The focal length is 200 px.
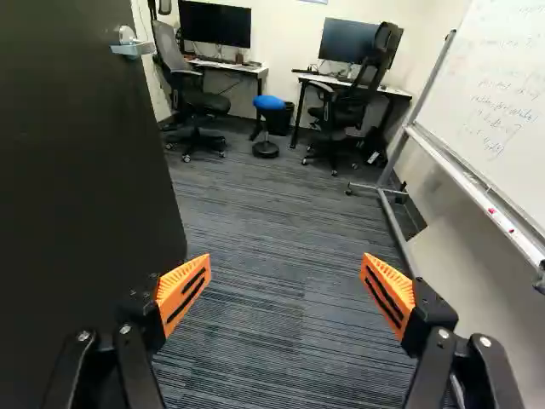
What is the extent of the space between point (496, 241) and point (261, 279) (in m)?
1.130

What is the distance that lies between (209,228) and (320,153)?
1.745m

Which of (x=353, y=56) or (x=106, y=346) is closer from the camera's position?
(x=106, y=346)

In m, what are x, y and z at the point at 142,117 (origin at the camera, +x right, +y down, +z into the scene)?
(-0.473, -0.330, 0.690)

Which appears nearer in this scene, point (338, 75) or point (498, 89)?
point (498, 89)

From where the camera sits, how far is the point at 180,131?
258.2 centimetres

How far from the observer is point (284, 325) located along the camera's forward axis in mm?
984

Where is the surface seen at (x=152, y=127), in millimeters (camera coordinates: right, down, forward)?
(-483, -323, 758)

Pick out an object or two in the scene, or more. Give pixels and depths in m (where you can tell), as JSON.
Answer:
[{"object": "door", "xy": [77, 204]}, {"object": "carpet", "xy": [273, 213], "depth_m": 1.603}]

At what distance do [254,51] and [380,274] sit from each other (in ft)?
10.444

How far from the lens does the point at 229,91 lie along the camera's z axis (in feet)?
9.400

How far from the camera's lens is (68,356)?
8.8cm

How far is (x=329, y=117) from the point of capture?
1.915 meters

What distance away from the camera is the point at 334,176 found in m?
2.178

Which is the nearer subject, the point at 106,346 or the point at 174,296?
the point at 106,346

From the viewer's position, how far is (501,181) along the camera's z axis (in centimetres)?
75.3

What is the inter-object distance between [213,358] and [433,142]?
1.628 metres

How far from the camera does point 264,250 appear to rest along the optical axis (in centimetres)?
131.5
